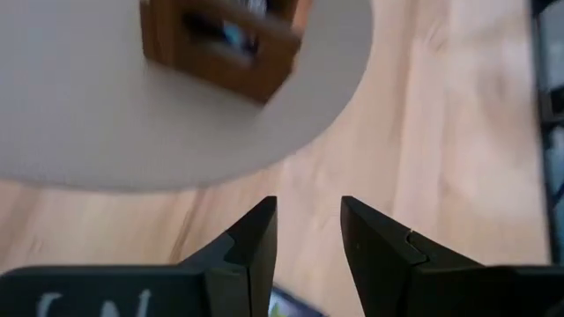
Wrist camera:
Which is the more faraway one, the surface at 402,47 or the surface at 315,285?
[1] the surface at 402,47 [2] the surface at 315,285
1
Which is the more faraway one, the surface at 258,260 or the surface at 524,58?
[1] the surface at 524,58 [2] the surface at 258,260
1
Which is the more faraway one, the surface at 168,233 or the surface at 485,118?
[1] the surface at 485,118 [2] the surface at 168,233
1
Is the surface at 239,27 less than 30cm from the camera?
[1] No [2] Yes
2
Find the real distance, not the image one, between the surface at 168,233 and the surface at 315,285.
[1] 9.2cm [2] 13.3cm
1
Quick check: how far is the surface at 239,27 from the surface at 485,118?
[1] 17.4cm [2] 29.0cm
2
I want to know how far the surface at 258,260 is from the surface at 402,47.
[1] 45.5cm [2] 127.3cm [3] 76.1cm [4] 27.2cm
4
